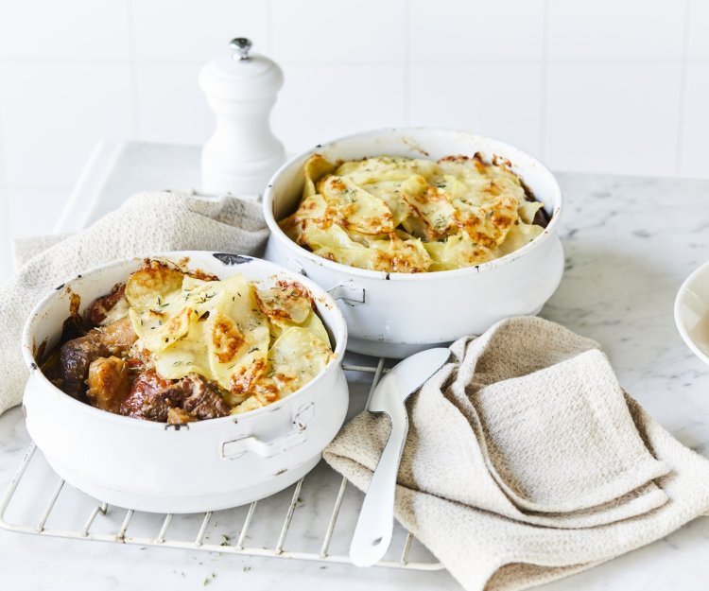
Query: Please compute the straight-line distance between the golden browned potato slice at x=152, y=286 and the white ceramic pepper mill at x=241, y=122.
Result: Around 252 mm.
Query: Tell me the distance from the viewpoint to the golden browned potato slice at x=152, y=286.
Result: Somewhere near 986 mm.
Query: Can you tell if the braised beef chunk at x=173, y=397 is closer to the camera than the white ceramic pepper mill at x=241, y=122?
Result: Yes.
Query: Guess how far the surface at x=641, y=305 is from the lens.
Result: Estimated at 1109 mm.
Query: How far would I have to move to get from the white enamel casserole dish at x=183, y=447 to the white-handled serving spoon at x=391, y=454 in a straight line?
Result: ~127 mm
